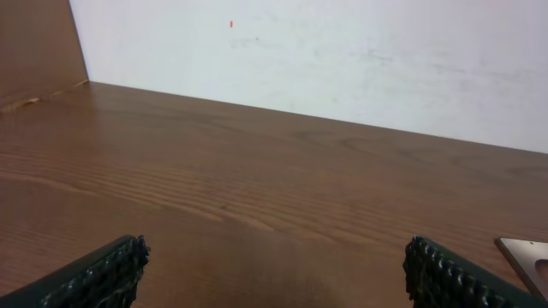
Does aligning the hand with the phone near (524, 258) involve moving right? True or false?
true
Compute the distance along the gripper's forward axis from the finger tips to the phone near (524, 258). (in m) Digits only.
0.162
